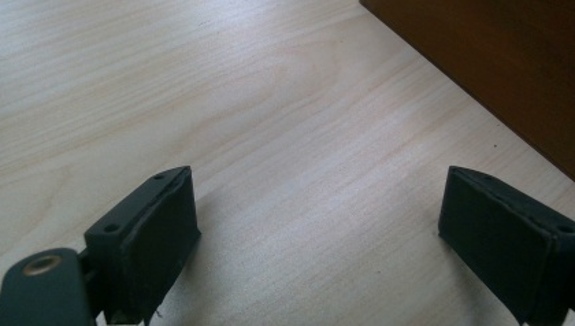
What's the depth of the table at column 271, row 136 in this frame? -> The depth of the table at column 271, row 136 is 5.2 inches.
Give me the range from the camera to the spot at column 175, row 100. -> Measured from the camera, the spot at column 175, row 100 is 5.5 inches away.
The spot at column 234, row 302 is how far from the camera? -> From where the picture was taken, the spot at column 234, row 302 is about 4.0 inches away.
Can you measure the spot at column 175, row 100 to the table at column 271, row 136? -> Between the spot at column 175, row 100 and the table at column 271, row 136, the distance is 2.0 inches.
